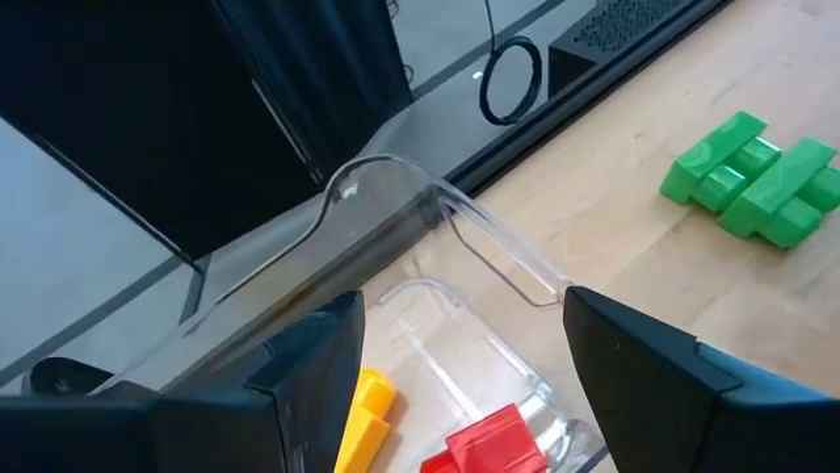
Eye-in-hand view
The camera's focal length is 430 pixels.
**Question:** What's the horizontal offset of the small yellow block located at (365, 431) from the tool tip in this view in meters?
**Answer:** It comes to 0.041 metres to the left.

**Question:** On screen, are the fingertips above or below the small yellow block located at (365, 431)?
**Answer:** In the image, the fingertips are above the small yellow block located at (365, 431).

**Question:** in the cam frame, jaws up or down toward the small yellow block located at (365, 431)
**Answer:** Shift down, then it points at the small yellow block located at (365, 431).

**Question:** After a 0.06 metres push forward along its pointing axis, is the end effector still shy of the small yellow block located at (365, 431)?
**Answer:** Yes.

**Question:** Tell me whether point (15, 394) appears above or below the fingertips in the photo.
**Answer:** In the photo, point (15, 394) is below the fingertips.

